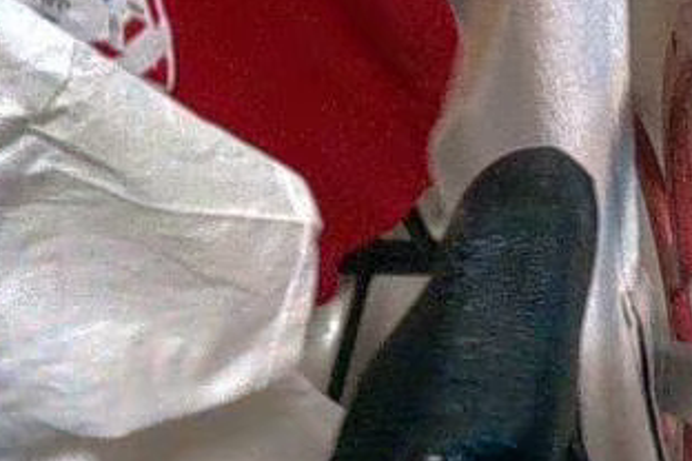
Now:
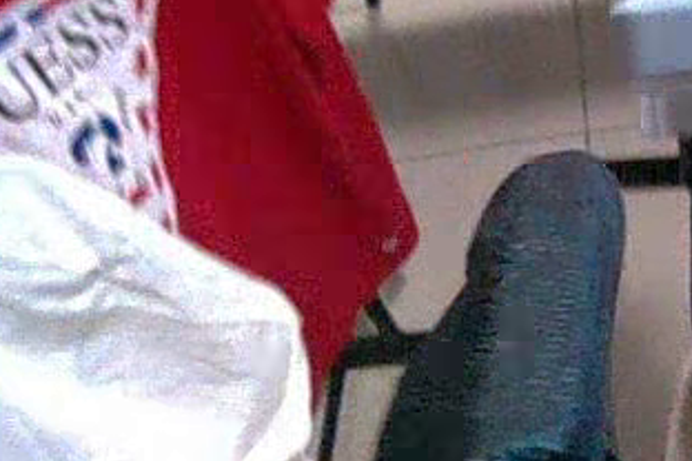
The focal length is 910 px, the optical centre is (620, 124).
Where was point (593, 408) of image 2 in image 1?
on the gripper
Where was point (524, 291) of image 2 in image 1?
on the gripper
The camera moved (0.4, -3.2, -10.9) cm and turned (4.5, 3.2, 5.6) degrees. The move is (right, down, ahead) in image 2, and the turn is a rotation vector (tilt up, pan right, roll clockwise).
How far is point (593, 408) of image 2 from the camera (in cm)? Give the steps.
Match in image 1: it moves with the camera, so can't triangulate
Estimated depth ≈ 6.3 cm
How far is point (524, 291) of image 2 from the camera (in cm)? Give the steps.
Match in image 1: it moves with the camera, so can't triangulate
Estimated depth ≈ 7.2 cm
